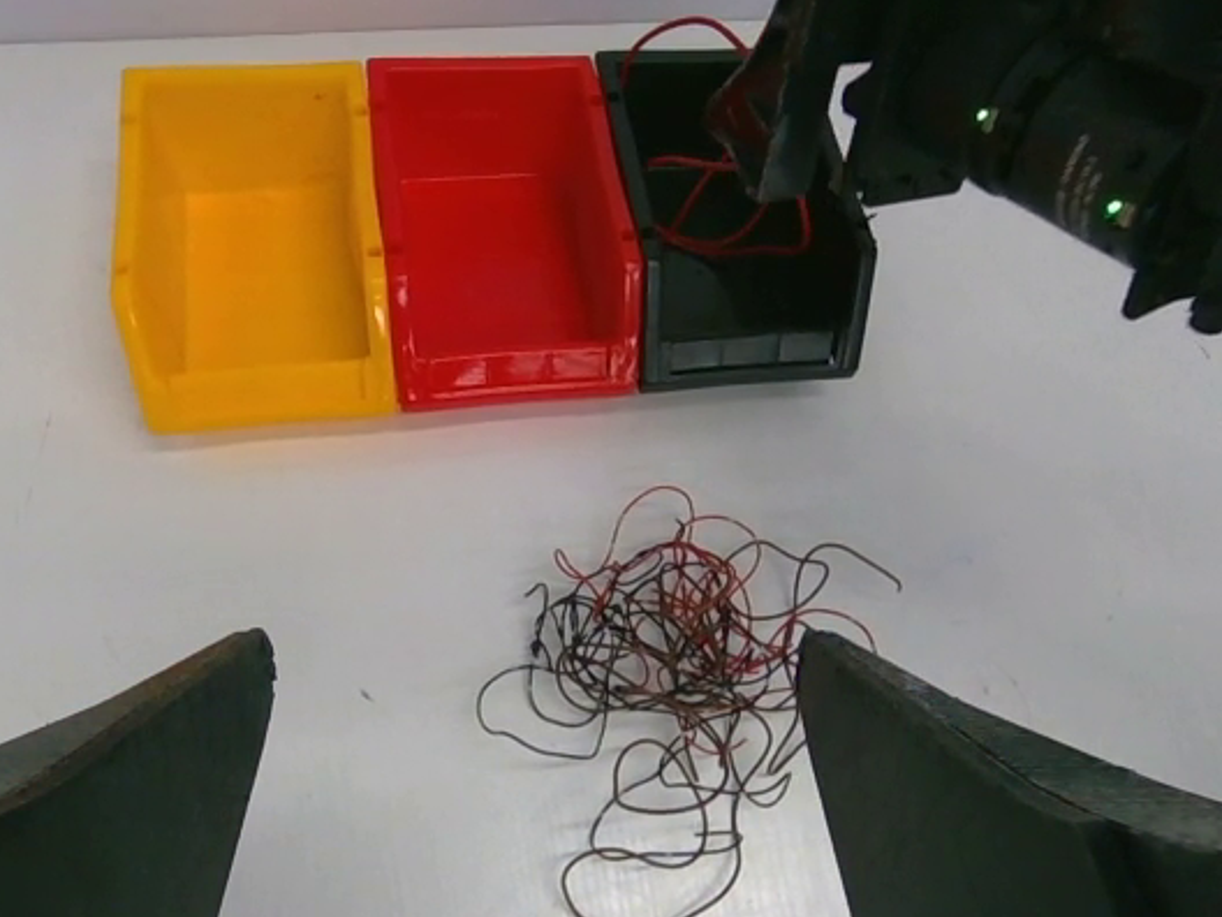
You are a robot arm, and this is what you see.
The range from the camera to the yellow bin seen at (251, 276) is 19 inches.
The width across the yellow bin seen at (251, 276) works out to 5 inches.
